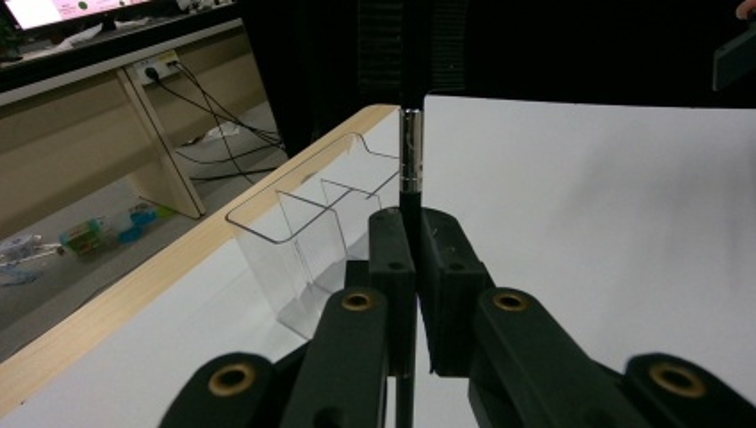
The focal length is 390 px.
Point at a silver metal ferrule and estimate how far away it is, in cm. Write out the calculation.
Pixel: (410, 115)
Edge pixels: (410, 109), (410, 191)
Size in pixels = 191 - 109 = 82 px
Physical size ≈ 2.2 cm
Depth = focal length * physical size / size in pixels = 390 * 2.2 / 82 = 10.5 cm
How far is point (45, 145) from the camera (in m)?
1.226
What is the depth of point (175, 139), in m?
1.553
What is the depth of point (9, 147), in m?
1.164
